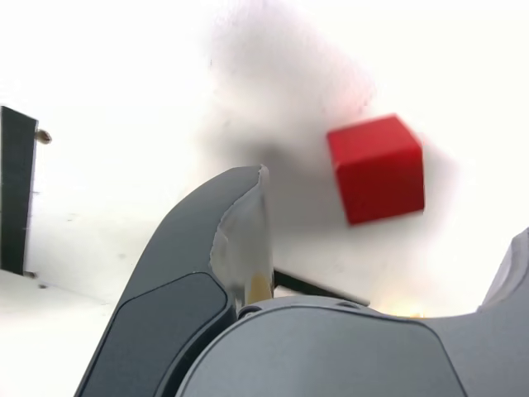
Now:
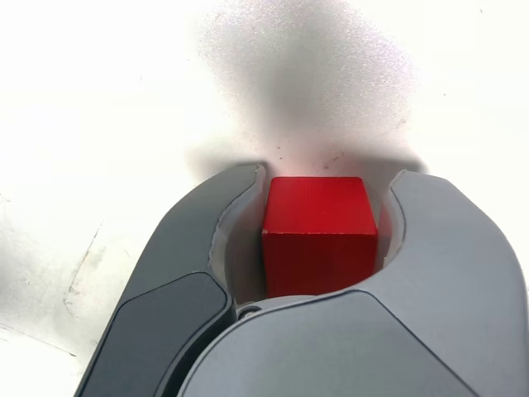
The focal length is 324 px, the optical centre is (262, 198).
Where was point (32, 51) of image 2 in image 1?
[125, 59]
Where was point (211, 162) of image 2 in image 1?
[268, 123]
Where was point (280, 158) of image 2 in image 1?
[323, 110]
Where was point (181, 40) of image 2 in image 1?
[239, 29]
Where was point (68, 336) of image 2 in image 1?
hidden
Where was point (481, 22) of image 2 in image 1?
out of view
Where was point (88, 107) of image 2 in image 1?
[169, 95]
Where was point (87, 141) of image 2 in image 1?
[168, 124]
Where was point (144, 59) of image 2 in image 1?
[211, 49]
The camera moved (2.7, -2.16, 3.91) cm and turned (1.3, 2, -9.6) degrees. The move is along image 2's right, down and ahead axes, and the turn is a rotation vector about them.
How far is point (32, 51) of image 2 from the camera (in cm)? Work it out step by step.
Same point in image 1: (125, 59)
Lens distortion: small
With the camera's turn undone = (125, 59) rotated by (-1.3, -2, 9.6) degrees = (138, 44)
Disparity in x = 138 - 32 = 106 px
Pixels from centre = 138 - 262 = -124 px
Depth = (focal length · move right - pixels from centre · move ahead) / disparity = (324 · 2.7 - (-124) · 3.91) / 106 = (874.8 - (-484.84)) / 106 = 1359.64 / 106 = 12.8 cm
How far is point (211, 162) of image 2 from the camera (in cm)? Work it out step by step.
Same point in image 1: (268, 123)
Lens distortion: small
With the camera's turn undone = (268, 123) rotated by (-1.3, -2, 9.6) degrees = (268, 132)
Disparity in x = 268 - 211 = 57 px
Pixels from centre = 268 - 262 = 6 px
Depth = (focal length · move right - pixels from centre · move ahead) / disparity = (324 · 2.7 - 6 · 3.91) / 57 = (874.8 - 23.46) / 57 = 851.34 / 57 = 14.9 cm
